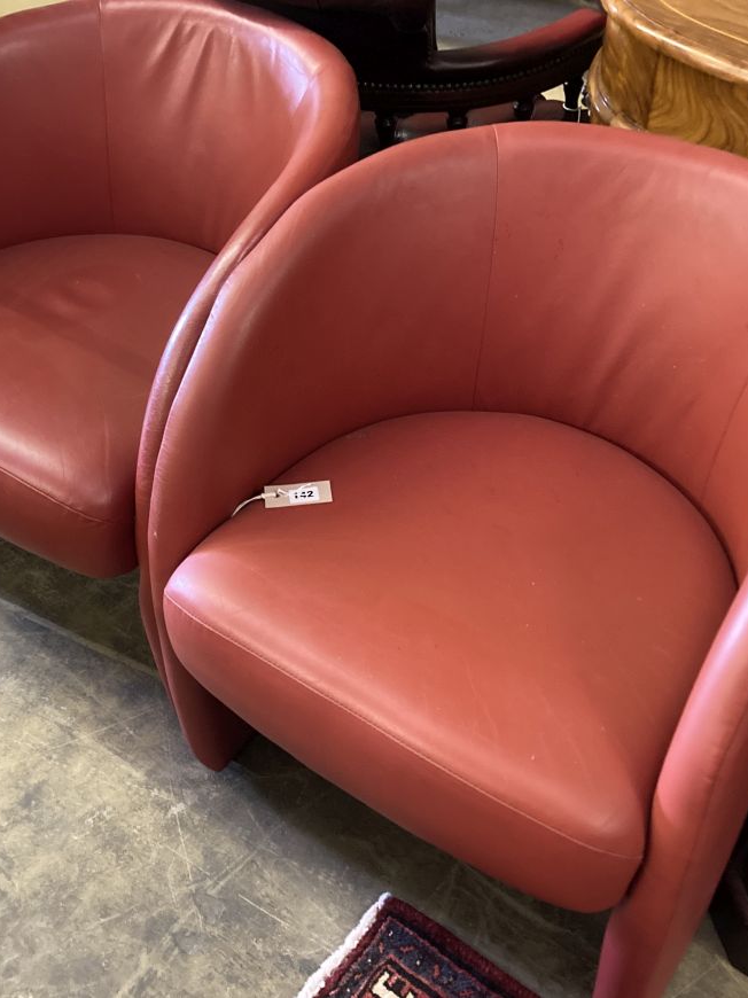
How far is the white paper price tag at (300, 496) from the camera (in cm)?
120.8
